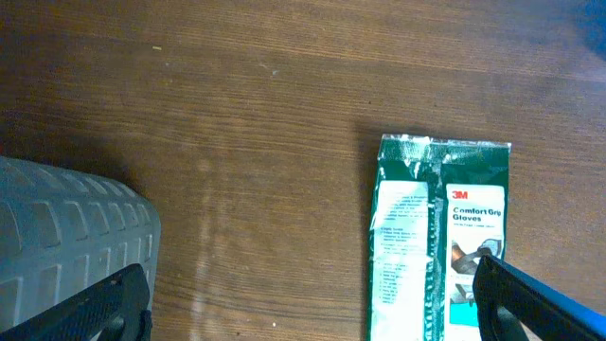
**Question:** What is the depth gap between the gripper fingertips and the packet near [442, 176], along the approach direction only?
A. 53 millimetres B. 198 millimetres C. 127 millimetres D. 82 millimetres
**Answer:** B

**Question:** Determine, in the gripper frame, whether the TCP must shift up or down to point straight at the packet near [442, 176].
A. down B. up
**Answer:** A

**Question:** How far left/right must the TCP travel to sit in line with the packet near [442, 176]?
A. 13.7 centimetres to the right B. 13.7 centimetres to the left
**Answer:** A

